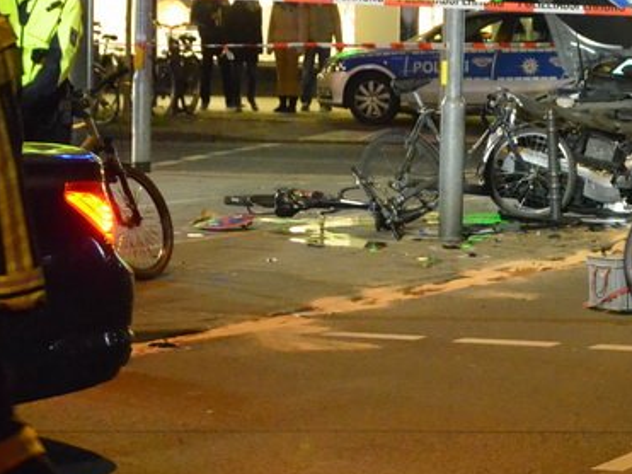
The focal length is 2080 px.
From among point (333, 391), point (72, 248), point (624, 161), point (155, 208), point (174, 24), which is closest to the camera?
point (72, 248)

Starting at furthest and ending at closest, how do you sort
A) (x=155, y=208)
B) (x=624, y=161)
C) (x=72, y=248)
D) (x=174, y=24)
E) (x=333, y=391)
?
(x=174, y=24)
(x=624, y=161)
(x=155, y=208)
(x=333, y=391)
(x=72, y=248)

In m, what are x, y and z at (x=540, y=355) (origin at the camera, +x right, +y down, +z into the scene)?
(1.07, 0.56, 9.86)

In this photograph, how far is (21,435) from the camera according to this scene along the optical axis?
374 cm

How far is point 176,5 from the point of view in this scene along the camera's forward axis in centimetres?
3377

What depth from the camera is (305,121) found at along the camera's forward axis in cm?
2651

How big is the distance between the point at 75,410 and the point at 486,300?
3635mm

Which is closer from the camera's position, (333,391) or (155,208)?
(333,391)

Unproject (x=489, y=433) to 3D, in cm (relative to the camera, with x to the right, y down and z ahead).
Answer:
(67, 76, 805)

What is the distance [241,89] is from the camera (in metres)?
28.7

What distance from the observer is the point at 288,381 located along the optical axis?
30.3 feet

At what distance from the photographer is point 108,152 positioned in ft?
38.5

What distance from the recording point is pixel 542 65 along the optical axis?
76.3 ft

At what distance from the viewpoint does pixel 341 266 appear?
1283 centimetres

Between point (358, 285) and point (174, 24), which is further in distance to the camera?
point (174, 24)

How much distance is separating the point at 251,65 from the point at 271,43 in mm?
1713

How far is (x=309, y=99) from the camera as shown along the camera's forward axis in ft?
93.3

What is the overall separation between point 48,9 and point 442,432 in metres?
3.05

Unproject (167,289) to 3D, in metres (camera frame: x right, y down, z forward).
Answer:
(-0.84, 0.29, 11.93)

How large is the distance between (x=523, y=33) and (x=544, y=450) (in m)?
16.6

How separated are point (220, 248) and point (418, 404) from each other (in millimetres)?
5220

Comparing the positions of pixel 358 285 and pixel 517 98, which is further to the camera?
pixel 517 98

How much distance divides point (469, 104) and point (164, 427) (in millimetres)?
15823
